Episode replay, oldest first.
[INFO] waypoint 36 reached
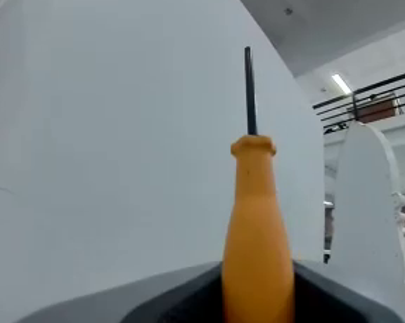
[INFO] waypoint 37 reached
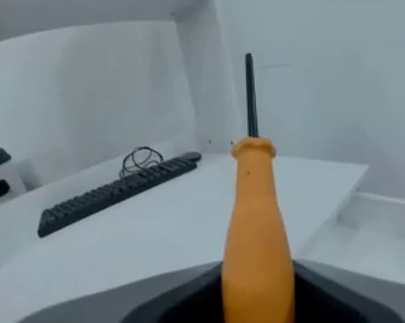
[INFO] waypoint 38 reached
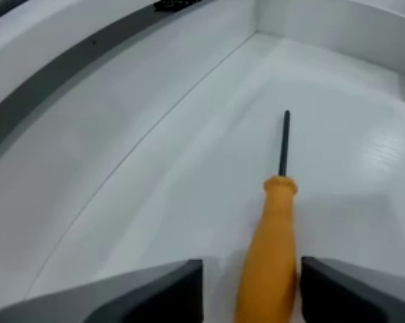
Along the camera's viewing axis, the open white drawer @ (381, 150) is 14 cm out.
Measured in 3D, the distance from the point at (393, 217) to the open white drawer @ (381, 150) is 6 cm.
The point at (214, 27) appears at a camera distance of 22 cm.
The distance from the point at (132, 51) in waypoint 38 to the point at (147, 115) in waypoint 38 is 6 cm.
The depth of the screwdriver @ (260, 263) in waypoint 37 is 7 cm.
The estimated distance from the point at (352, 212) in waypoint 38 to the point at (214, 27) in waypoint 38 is 23 cm.
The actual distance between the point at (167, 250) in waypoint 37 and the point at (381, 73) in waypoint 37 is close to 83 cm.
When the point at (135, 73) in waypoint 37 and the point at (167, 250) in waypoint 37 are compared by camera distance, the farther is the point at (135, 73) in waypoint 37.
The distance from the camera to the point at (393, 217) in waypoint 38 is 10 cm.
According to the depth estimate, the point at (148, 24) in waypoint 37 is 79 cm from the camera.
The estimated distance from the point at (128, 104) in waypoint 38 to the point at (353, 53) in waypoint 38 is 30 cm.
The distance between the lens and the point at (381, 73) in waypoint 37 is 53 cm.
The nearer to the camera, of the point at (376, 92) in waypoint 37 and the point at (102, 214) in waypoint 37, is the point at (102, 214) in waypoint 37.
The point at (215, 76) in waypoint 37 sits 61 cm from the camera.
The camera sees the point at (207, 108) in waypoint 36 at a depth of 101 cm.
